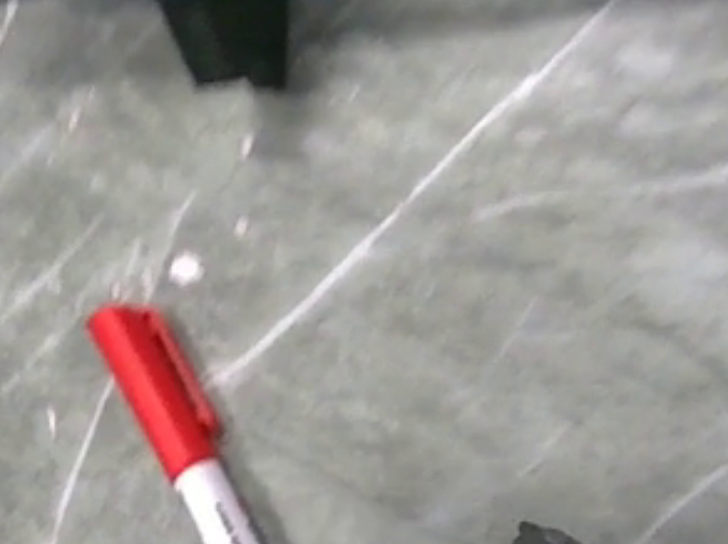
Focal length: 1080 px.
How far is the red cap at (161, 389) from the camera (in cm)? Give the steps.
True size ≈ 3.8 cm
Edge pixels: (115, 303), (200, 461)
Apparent size = √((200 − 115)² + (461 − 303)²) = 179 px
Depth = focal length × true size ÷ apparent size = 1080 × 3.8 ÷ 179 = 22.9 cm
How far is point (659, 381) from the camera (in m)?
0.179
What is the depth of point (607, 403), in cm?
18.3
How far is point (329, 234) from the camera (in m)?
0.214
